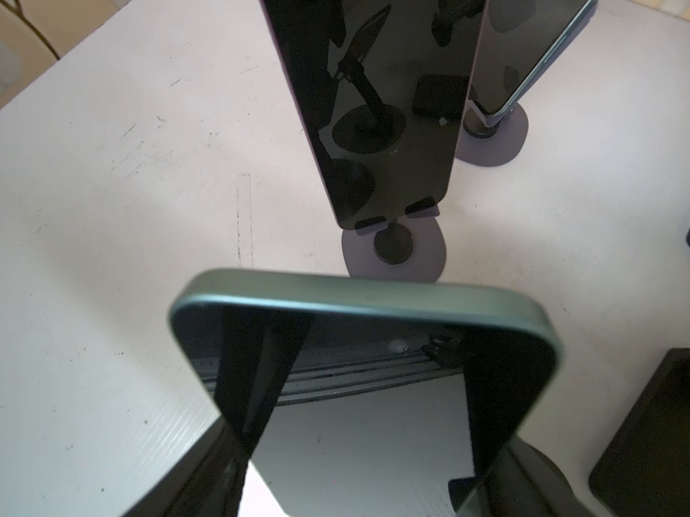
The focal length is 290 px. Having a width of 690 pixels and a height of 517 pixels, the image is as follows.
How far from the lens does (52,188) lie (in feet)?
0.968

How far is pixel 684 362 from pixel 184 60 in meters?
0.514

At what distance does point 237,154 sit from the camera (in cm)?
28.4

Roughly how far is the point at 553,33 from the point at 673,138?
186 mm

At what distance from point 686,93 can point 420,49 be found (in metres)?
0.341

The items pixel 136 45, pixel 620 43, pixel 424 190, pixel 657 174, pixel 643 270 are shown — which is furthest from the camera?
pixel 136 45

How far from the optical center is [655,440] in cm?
17.7

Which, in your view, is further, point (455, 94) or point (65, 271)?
point (65, 271)

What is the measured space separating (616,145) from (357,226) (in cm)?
25.3

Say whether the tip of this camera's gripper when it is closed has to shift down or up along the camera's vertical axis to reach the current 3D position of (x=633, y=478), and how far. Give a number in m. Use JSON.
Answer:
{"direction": "down", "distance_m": 0.081}

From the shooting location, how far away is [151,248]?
264 mm

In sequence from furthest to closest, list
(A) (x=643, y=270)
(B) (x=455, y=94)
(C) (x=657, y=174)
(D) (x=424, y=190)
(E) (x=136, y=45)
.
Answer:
(E) (x=136, y=45)
(C) (x=657, y=174)
(A) (x=643, y=270)
(D) (x=424, y=190)
(B) (x=455, y=94)

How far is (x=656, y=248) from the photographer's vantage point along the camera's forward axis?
214mm

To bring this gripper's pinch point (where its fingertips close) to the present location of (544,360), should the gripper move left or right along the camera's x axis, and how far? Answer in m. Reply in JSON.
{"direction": "right", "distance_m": 0.028}

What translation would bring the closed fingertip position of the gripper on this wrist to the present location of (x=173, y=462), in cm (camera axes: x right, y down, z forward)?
(-12.4, 8.5, 11.8)

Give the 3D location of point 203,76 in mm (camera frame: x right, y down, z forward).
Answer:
(-152, -186, 319)

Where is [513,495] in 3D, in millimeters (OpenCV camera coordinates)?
(39, 51, 66)

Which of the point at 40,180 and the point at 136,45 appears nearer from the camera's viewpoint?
the point at 40,180

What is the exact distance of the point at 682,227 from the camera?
21.6cm

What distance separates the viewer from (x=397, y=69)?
0.343 feet

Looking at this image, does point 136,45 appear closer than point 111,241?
No

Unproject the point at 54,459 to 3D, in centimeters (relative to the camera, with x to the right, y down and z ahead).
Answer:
(-20.6, 13.4, 22.3)

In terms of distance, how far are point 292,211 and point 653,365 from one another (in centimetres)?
29.2

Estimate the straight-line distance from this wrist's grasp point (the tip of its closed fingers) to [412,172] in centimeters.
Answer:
11.4

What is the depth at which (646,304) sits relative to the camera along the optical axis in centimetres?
20.4

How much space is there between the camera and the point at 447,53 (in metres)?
0.103

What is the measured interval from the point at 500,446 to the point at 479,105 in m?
0.210
